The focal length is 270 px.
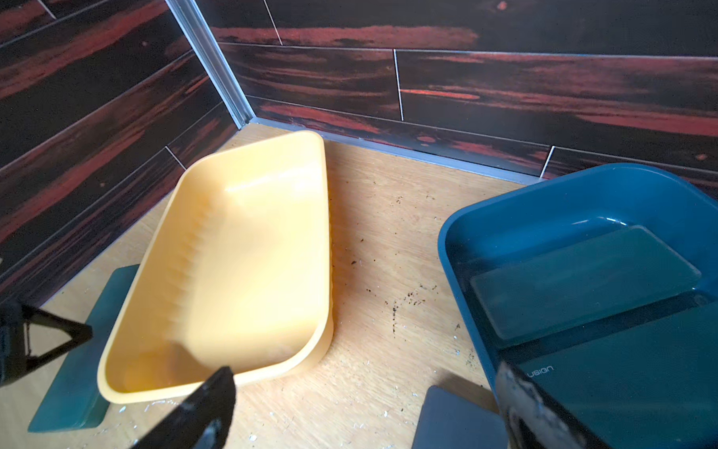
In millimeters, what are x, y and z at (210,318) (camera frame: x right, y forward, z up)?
(-199, 356, -118)

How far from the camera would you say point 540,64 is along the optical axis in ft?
0.984

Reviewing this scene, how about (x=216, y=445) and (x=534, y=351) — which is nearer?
(x=216, y=445)

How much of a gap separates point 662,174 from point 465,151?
0.730ft

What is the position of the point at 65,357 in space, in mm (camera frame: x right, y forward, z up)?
(-382, 345, -162)

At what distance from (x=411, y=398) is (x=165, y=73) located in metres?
0.683

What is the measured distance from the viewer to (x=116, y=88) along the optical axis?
0.484 metres

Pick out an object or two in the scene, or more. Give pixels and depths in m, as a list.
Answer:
- blue storage box [550,205]: 0.295 m

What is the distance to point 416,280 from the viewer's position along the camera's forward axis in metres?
0.330

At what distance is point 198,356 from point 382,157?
391 millimetres

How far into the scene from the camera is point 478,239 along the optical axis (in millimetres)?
307

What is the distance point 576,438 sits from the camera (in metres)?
0.066

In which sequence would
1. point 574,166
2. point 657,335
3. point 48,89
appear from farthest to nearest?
point 48,89 > point 574,166 > point 657,335

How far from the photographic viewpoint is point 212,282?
39.0 cm

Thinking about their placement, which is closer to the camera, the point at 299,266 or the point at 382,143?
the point at 299,266

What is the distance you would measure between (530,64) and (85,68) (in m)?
0.675

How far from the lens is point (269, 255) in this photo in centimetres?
39.4

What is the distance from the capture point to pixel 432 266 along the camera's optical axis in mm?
336
